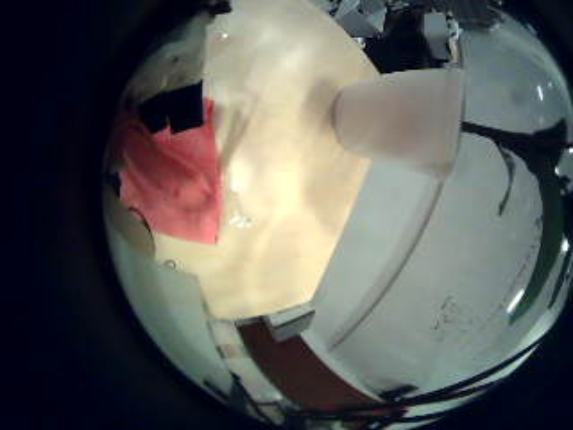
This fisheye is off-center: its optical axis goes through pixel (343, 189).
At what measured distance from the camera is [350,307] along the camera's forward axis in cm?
78.2

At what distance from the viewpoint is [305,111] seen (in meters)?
0.201

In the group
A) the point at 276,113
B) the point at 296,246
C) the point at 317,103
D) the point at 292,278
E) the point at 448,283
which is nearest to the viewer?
the point at 276,113

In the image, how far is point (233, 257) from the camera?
0.616ft

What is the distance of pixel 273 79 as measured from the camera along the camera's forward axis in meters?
0.146

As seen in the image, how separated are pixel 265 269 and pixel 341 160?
0.987ft

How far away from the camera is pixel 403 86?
13.7 centimetres

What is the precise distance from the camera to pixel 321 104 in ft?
0.706

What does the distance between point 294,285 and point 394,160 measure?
1.377 ft

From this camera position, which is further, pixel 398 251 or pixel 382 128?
pixel 398 251

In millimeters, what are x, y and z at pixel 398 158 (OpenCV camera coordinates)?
(82, -46, 191)

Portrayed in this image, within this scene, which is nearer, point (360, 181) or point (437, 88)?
point (437, 88)

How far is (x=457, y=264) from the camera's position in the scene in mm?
475

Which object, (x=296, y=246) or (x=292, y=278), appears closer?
(x=296, y=246)

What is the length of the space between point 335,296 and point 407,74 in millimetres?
1239

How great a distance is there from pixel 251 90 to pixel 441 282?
3.130ft

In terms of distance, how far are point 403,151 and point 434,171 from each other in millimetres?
50

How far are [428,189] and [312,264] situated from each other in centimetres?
64.7

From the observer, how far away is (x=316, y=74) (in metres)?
0.183

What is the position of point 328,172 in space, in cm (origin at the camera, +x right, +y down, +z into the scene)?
(-3.2, -3.5, 28.2)

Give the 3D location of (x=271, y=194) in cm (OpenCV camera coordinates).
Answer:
(-12.3, 0.9, 21.1)

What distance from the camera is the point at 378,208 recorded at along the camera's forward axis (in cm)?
78.9

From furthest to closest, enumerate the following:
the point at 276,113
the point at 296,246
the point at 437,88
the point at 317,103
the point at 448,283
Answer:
the point at 448,283 → the point at 296,246 → the point at 317,103 → the point at 276,113 → the point at 437,88
